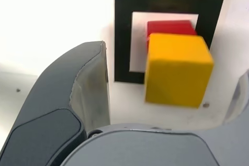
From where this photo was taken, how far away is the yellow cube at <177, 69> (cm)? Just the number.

13.6

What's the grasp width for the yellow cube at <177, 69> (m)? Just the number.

0.042

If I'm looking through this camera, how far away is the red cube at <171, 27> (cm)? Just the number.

18.7

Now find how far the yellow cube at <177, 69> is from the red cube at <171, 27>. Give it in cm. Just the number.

6.4

